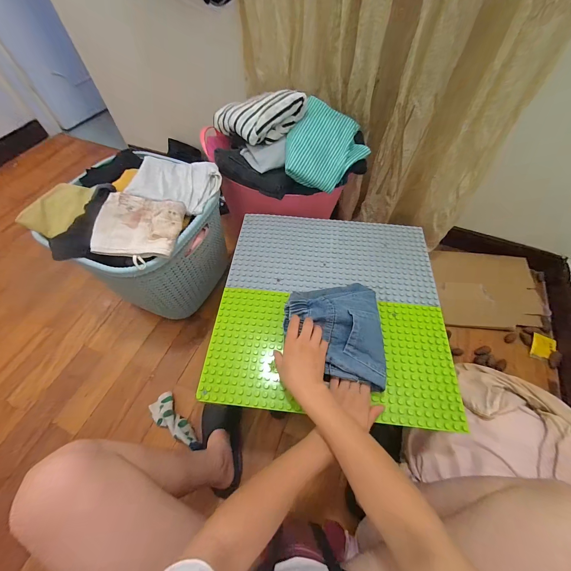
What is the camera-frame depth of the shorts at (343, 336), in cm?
52.3
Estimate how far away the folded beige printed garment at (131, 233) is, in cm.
59.4
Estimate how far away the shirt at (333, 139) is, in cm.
68.3
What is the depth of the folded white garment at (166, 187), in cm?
68.9
